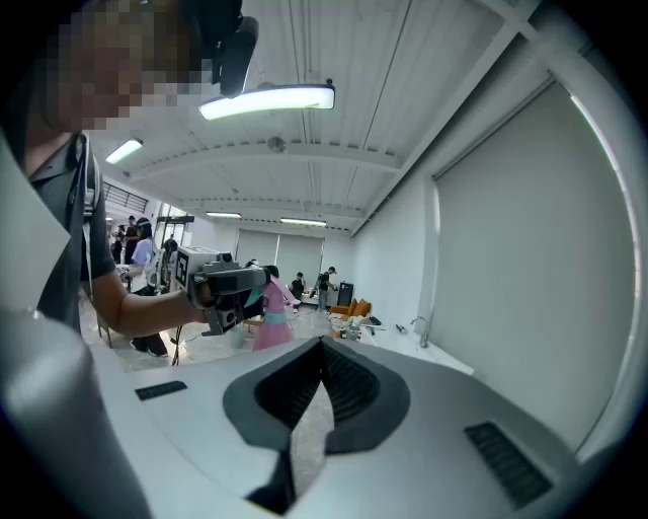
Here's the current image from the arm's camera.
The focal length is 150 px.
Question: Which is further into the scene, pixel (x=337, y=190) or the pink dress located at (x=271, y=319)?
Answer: pixel (x=337, y=190)

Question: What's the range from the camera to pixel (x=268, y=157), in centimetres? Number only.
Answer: 161.8

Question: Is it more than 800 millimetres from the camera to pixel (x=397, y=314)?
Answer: Yes.

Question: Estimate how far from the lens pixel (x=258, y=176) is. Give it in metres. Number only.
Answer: 2.425

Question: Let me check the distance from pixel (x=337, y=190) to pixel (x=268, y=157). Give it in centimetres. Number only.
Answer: 138.2

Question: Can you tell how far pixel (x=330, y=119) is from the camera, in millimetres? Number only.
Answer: 1194

